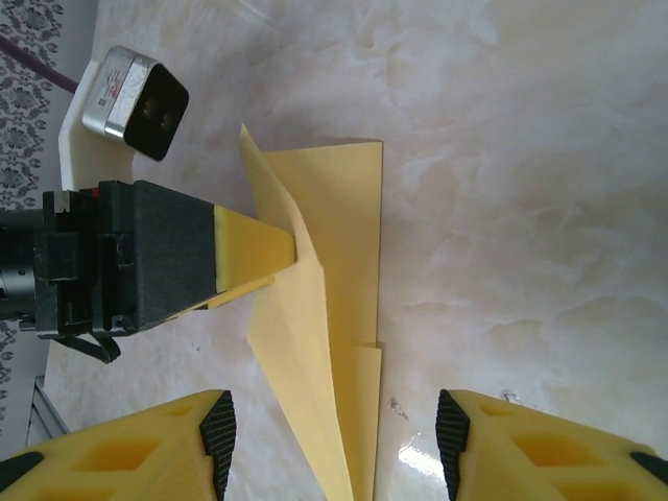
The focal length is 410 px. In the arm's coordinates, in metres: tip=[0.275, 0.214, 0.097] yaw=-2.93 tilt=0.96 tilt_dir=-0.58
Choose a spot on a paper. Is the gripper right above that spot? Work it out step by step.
Paper: pixel (311, 336)
Going straight down, the gripper lands at: (497, 376)
Gap right in the picture ≈ -0.086 m
Gap up in the picture ≈ 0.014 m
Picture right, in the arm's axes = (cos(yaw), sin(yaw)) = (cos(-2.93), sin(-2.93)) = (-0.978, -0.210)
Picture up, in the arm's axes = (-sin(yaw), cos(yaw)) = (0.210, -0.978)
Move = gap right · picture right + gap up · picture up = -0.086 · (-0.978, -0.210) + 0.014 · (0.210, -0.978) = (0.087, 0.004) m
Target = tip + move = (0.275, 0.214) + (0.087, 0.004) = (0.362, 0.218) m
Length of the move = √(0.087² + 0.004²) = 0.087 m
Lined up (within 0.02 m)? 0.087 ≥ 0.02, so no
